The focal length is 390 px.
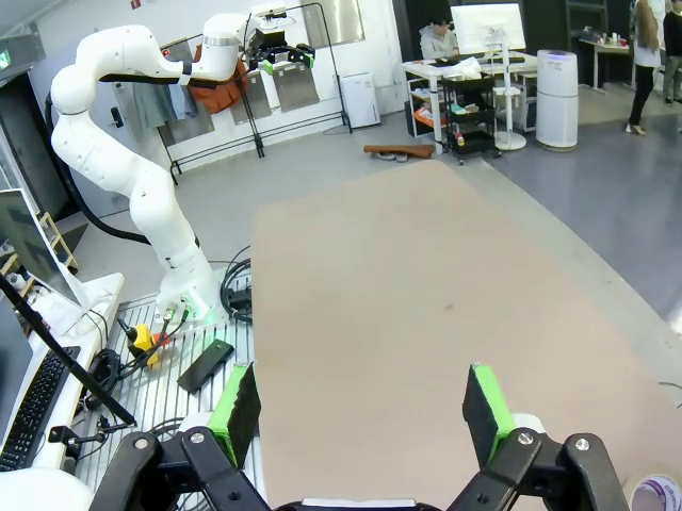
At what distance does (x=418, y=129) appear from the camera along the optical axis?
11.744 ft

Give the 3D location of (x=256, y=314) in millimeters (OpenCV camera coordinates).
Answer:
(-169, 96, 748)

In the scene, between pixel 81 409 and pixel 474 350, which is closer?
pixel 474 350

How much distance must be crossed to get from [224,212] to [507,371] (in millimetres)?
2904

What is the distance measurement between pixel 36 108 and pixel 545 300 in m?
5.410

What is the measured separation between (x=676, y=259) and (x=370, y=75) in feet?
10.907

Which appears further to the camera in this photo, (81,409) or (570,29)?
(570,29)

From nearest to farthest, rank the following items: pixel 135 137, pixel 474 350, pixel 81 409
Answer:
pixel 474 350, pixel 81 409, pixel 135 137

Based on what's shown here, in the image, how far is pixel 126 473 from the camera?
0.083 meters

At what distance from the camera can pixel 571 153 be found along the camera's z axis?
9.429 feet

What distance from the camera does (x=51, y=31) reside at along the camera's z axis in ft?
9.223

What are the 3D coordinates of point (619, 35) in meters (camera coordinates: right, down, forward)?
(4.048, -3.356, 3.839)

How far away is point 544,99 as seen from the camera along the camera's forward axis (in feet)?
9.052

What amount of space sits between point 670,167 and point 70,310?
4.182 meters

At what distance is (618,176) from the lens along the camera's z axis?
2.481m

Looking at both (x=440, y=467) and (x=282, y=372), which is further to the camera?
(x=282, y=372)

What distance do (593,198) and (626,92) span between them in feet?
11.892

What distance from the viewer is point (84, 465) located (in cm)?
65.7

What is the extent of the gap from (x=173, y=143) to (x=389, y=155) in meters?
2.455

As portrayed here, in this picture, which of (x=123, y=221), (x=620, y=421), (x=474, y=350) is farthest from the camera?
(x=123, y=221)

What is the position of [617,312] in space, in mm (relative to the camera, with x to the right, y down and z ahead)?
(1357, 230, 1560)

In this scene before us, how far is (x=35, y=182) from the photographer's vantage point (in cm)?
361.3

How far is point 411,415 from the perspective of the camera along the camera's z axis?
1.694ft
